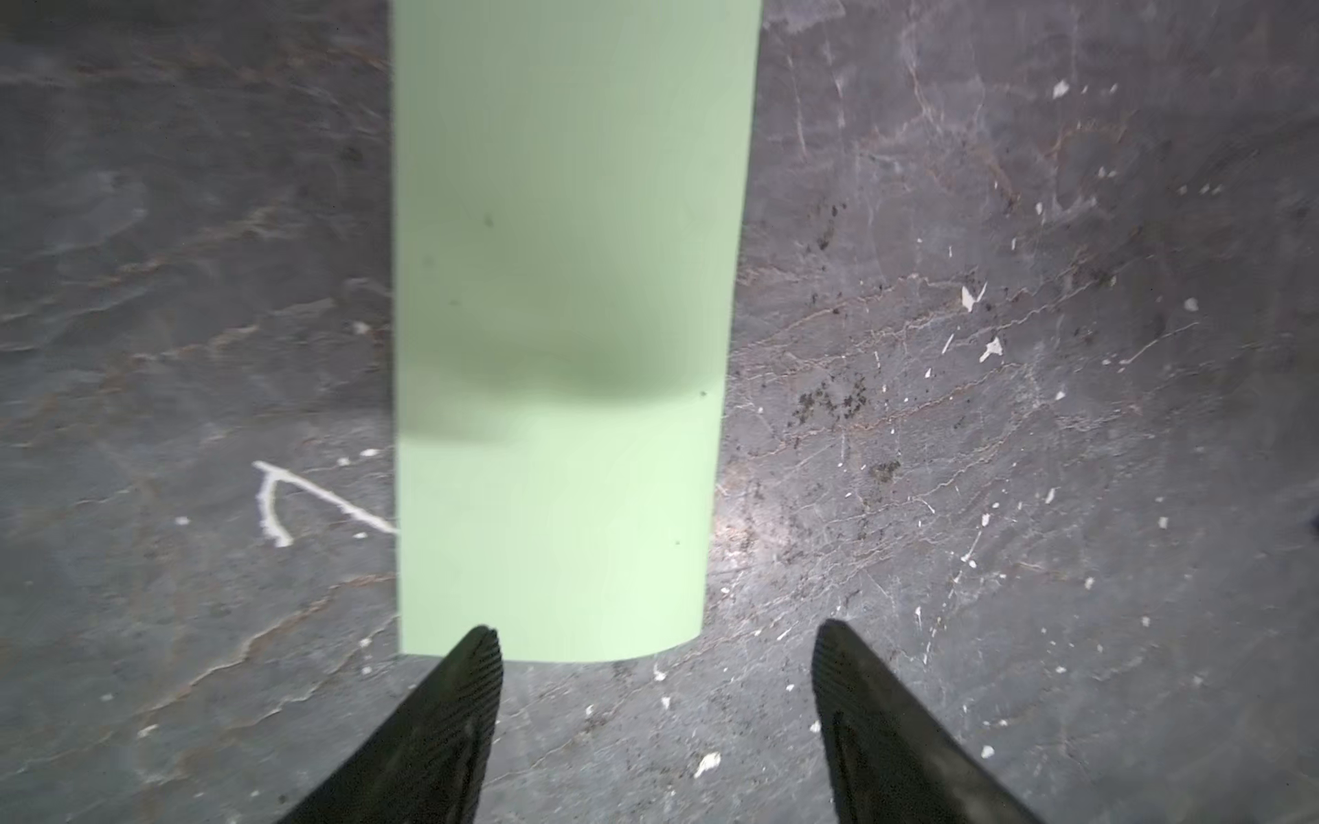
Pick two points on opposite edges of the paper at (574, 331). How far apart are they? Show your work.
Real size ~ 10.2 cm
Opposite edges: (395, 331), (730, 331)
Size in pixels = 730 - 395 = 335 px
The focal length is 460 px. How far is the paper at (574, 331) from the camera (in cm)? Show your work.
Depth = focal length * real size / size in pixels = 460 * 10.2 / 335 = 14.0 cm
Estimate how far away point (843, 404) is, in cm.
17.3
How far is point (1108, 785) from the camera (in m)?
0.28
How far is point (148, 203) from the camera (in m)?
0.11
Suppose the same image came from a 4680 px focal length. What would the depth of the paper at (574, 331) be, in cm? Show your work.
Depth = focal length * real size / size in pixels = 4680 * 10.2 / 335 = 142.5 cm
